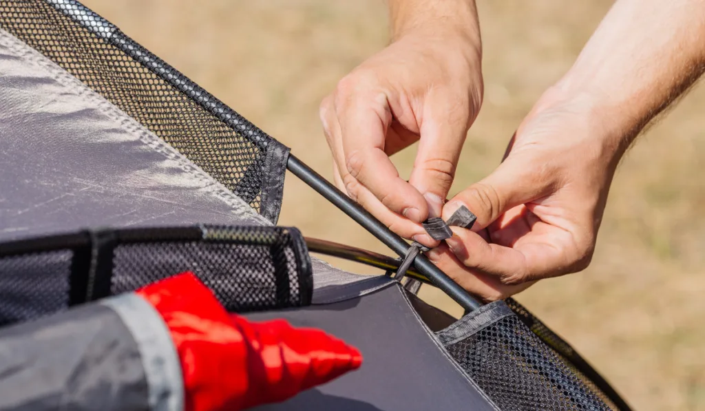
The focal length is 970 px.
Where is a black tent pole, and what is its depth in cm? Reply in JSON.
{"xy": [380, 232], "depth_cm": 58.6}
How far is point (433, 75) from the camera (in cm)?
66.5
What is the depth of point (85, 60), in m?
0.62
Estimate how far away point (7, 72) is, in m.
0.59
